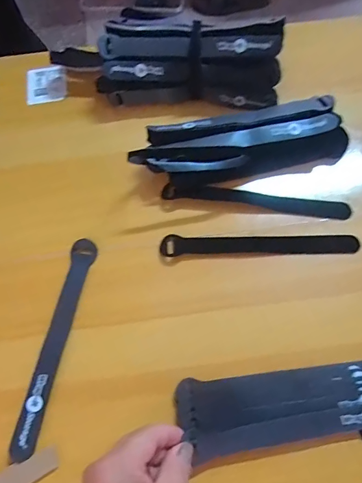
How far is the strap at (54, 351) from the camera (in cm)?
34.3
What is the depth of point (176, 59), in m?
0.400
